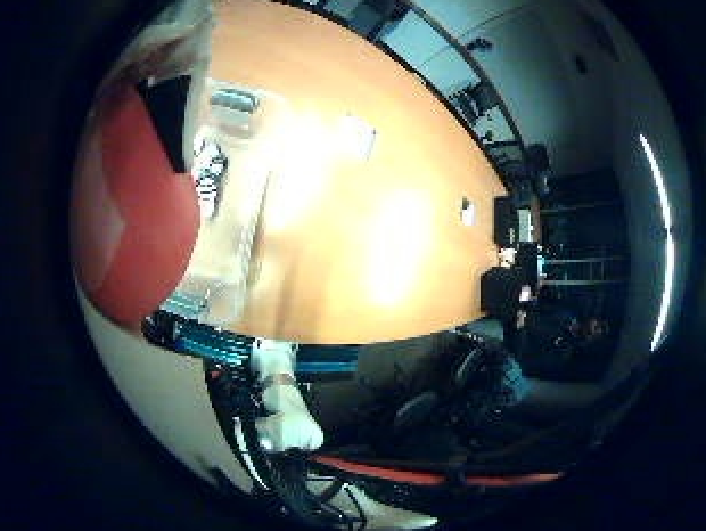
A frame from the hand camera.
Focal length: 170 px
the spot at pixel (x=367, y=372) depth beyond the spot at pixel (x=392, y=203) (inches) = 40.4
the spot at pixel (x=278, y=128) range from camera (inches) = 10.1
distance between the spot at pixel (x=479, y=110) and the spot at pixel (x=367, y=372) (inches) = 145.2
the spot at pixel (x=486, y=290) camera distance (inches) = 38.2
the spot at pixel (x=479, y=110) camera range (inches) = 53.0
